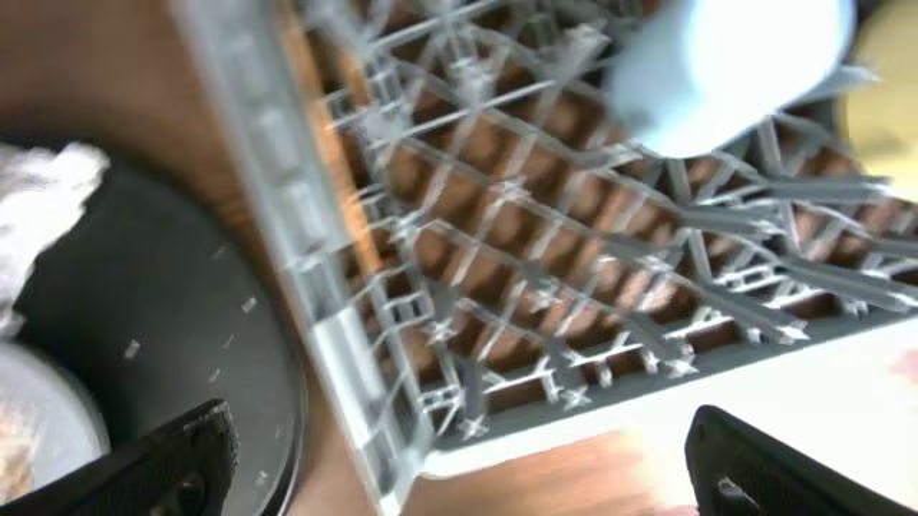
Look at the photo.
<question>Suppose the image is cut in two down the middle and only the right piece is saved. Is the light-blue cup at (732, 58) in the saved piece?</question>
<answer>Yes</answer>
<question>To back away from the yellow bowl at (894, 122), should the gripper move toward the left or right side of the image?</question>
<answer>Left</answer>
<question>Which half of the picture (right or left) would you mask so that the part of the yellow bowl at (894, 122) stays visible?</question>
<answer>Left</answer>
